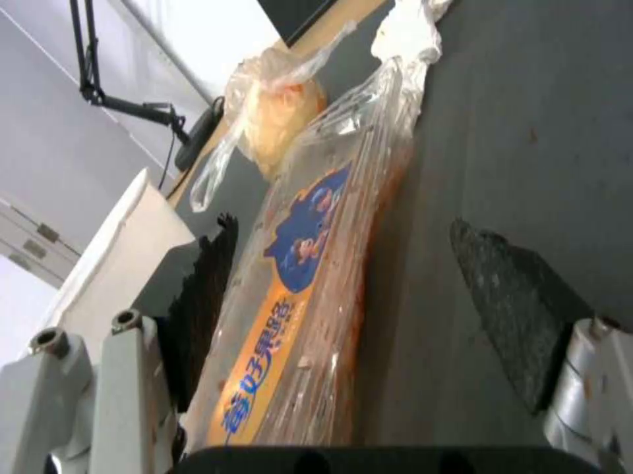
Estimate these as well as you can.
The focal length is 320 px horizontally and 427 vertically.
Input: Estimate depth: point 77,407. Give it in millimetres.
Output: 74
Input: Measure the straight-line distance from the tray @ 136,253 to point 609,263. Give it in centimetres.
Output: 31.1
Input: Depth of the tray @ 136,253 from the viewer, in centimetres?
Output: 28.2
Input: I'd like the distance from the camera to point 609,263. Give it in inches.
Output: 3.9
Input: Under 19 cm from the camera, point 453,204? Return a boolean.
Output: true
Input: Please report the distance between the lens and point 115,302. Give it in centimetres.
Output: 26.3
